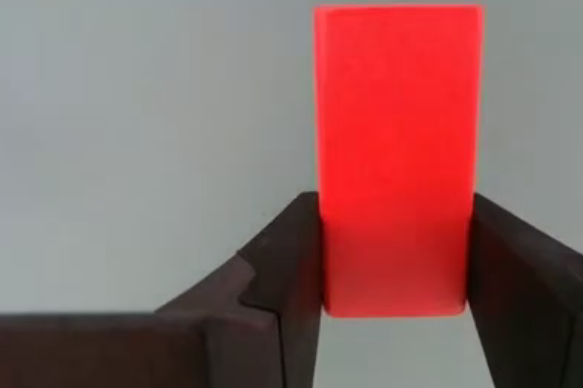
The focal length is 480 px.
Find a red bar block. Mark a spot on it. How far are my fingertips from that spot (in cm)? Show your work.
Where the fingertips would meet: at (393, 221), depth ≈ 11.0 cm
Red bar block: at (395, 51), depth ≈ 9.0 cm
Forward = object depth - fingertip depth = 9.0 - 11.0 = -2.0 cm
Right of the fingertips ≈ -0.1 cm
Down from the fingertips ≈ -3.5 cm
Total distance = √(forward² + right² + down²) = √((-2.0)² + (-0.1)² + (-3.5)²) = 4.0 cm
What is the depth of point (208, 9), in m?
0.190
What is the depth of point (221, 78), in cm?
18.9
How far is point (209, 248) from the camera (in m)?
0.185
